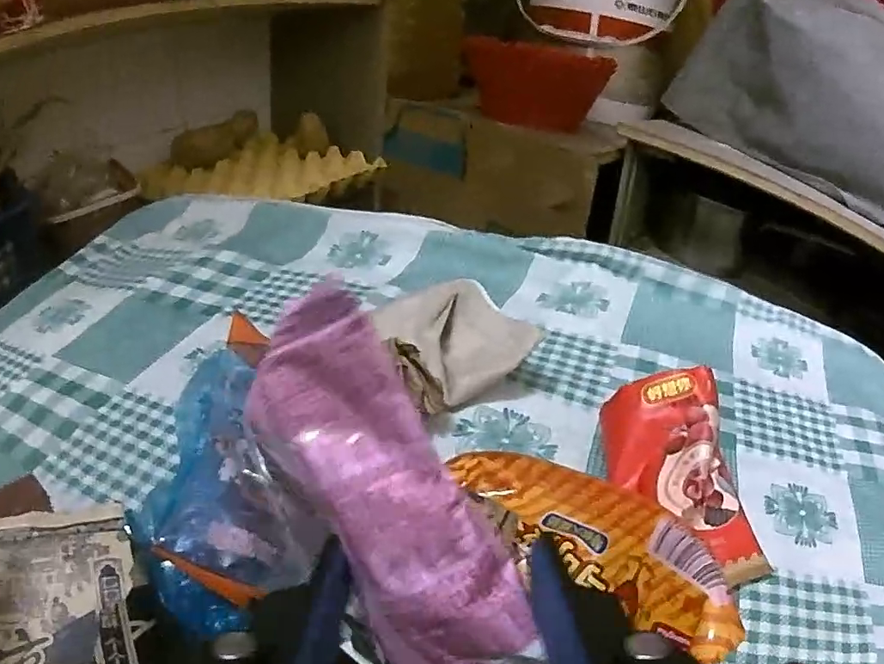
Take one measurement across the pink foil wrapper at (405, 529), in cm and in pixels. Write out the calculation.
Physical span ≈ 2.7 cm
Edge pixels: (350, 562), (465, 495)
Span in pixels = √((465 - 350)² + (562 - 495)²) = 133 px
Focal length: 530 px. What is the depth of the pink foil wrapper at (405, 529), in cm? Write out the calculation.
Depth = focal length · physical span / span in pixels = 530 · 2.7 / 133 = 10.8 cm
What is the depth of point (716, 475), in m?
0.216
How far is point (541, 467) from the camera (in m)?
0.208
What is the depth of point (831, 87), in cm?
47.1
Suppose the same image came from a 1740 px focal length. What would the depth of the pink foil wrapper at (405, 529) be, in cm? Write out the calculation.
Depth = focal length · physical span / span in pixels = 1740 · 2.7 / 133 = 35.3 cm
